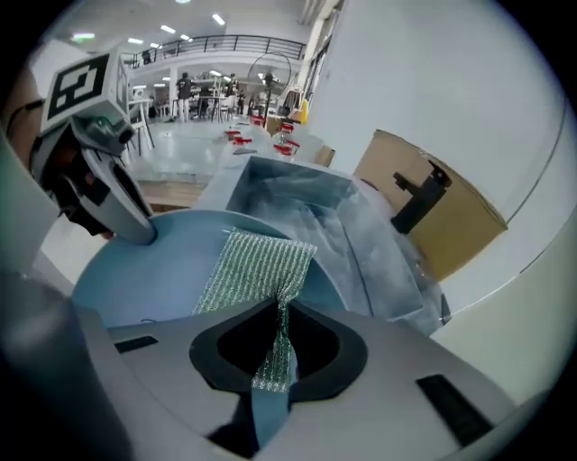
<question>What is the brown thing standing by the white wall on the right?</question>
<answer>It looks like a cardboard box.</answer>
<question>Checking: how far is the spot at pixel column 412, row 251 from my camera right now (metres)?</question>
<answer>Roughly 0.244 meters</answer>
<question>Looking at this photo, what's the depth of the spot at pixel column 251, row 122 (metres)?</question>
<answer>Roughly 0.910 meters</answer>
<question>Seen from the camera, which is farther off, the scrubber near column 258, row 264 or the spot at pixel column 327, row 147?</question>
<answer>The spot at pixel column 327, row 147</answer>
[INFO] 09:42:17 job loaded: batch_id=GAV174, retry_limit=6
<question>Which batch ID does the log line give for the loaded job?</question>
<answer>The log line gives the batch ID as GAV174.</answer>
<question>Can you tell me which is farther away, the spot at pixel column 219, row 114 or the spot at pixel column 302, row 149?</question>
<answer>The spot at pixel column 219, row 114</answer>
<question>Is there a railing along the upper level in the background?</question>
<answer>Yes, there is.</answer>
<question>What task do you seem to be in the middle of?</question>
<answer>Handling a striped cloth or scrubber</answer>
